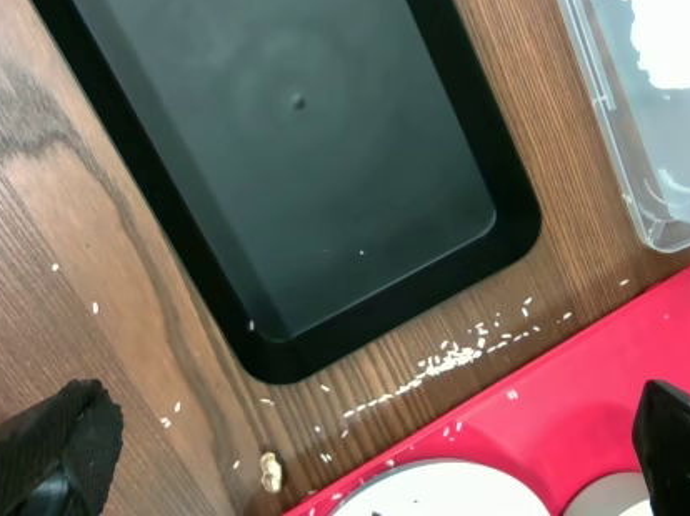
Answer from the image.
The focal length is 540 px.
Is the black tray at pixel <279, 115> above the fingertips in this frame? Yes.
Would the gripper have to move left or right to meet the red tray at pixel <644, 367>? It's right for the red tray at pixel <644, 367>.
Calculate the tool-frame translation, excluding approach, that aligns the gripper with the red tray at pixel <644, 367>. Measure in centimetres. Aligning the claw with the red tray at pixel <644, 367> in the gripper frame takes 19.0 cm right and 19.3 cm down.
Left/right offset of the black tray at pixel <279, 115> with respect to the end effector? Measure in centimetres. For the black tray at pixel <279, 115>: 5.6 cm left.
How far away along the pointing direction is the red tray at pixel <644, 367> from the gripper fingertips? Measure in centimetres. That'd be 22.8 cm.
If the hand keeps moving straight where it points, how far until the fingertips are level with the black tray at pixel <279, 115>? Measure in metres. About 0.233 m.
